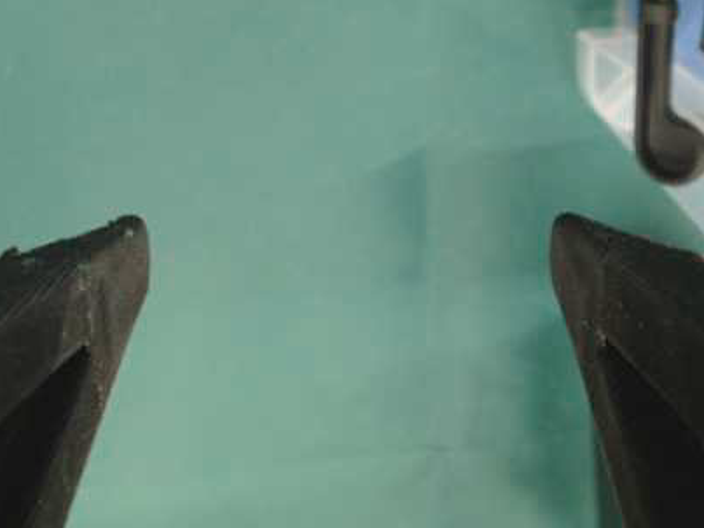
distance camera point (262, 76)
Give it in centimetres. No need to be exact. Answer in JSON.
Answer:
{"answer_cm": 37}
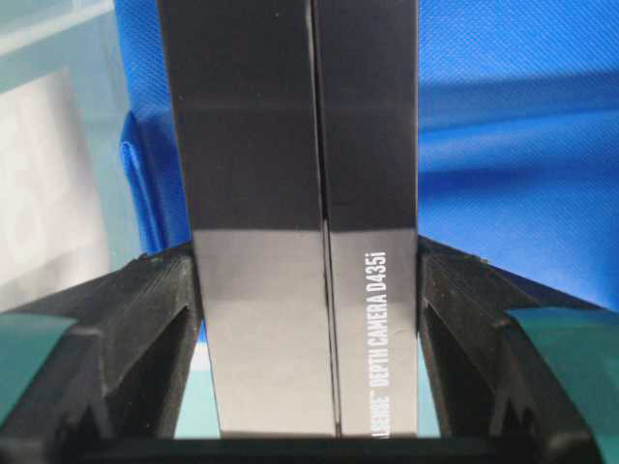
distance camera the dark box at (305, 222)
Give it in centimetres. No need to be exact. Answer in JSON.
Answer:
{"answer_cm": 14}
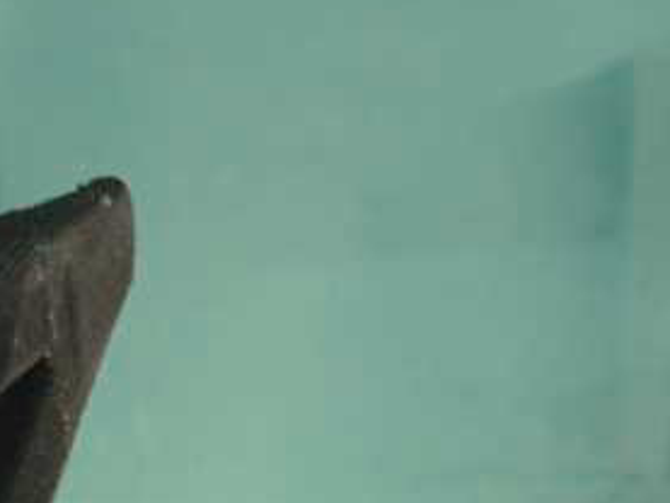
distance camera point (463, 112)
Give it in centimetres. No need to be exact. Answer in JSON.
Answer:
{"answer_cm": 39}
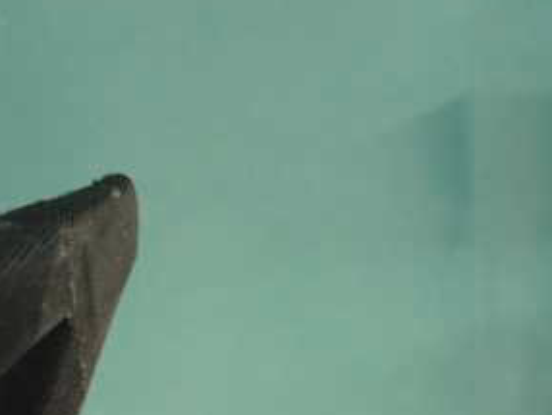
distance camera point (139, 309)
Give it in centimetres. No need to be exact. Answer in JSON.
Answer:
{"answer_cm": 42}
